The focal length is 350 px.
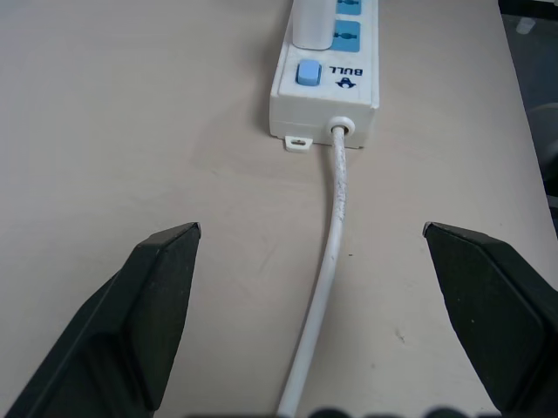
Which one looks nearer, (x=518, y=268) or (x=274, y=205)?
(x=518, y=268)

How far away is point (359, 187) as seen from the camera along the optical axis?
190mm

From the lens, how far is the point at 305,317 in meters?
0.150

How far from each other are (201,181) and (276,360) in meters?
0.100

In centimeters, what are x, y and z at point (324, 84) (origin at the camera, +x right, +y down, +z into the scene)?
(2.3, -6.5, 17.7)

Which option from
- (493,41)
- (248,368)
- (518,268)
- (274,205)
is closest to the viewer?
(518,268)

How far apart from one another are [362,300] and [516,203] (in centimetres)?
11.2

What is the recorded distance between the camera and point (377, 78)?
0.600 feet

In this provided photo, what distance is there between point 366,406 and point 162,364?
3.81 inches

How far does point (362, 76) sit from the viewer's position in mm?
181

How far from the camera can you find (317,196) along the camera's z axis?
0.185m

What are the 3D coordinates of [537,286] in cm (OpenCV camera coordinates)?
(4.9, 1.5, 6.5)

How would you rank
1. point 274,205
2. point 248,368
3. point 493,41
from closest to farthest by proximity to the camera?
point 248,368 → point 274,205 → point 493,41

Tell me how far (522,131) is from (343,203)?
14.0cm

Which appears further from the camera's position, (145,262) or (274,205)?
(274,205)

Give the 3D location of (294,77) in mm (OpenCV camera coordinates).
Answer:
(8, -70, 180)

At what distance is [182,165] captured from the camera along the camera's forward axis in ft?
0.634

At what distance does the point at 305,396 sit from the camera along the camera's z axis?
136mm

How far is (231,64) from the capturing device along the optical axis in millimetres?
237

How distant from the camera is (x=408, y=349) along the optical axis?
14.5cm

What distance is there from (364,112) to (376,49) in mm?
48

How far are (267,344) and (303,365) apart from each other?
0.017 m
